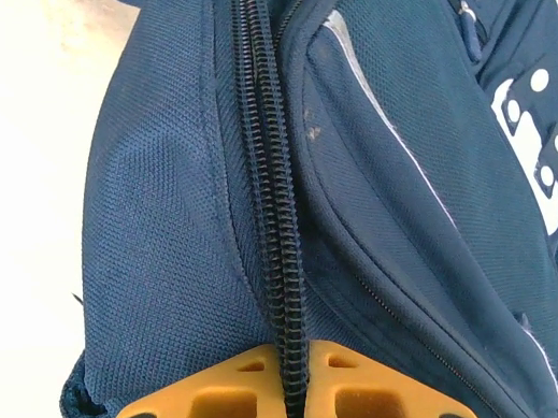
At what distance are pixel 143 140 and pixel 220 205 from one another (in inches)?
0.82

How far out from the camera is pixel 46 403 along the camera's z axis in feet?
0.783

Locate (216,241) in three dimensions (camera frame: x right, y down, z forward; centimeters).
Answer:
(-1.3, 0.7, 8.7)

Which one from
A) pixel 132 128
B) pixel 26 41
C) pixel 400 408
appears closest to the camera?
pixel 400 408

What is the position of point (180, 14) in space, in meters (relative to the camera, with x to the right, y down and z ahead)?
(-0.022, -0.043, 0.093)

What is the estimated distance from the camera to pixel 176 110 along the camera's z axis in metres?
0.087

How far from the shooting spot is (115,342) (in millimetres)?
87

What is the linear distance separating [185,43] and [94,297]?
56 millimetres

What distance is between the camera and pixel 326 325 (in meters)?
0.112

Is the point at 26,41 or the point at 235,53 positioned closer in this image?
the point at 235,53

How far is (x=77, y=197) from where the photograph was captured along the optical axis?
0.236 metres

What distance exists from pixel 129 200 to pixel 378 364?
5.9 cm

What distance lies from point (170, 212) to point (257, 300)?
0.084ft

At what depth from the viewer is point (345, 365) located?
0.079 m

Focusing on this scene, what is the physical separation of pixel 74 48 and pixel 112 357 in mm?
199

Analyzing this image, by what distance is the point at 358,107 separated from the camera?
123mm

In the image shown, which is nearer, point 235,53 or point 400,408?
point 400,408

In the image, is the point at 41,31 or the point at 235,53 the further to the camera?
the point at 41,31

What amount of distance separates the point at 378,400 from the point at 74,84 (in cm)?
22.8

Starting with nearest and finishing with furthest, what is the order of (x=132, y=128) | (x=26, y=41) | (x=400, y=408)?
1. (x=400, y=408)
2. (x=132, y=128)
3. (x=26, y=41)

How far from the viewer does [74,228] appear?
9.33 inches

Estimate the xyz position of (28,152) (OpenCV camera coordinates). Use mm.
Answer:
(-131, -30, 225)

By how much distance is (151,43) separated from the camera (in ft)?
0.306
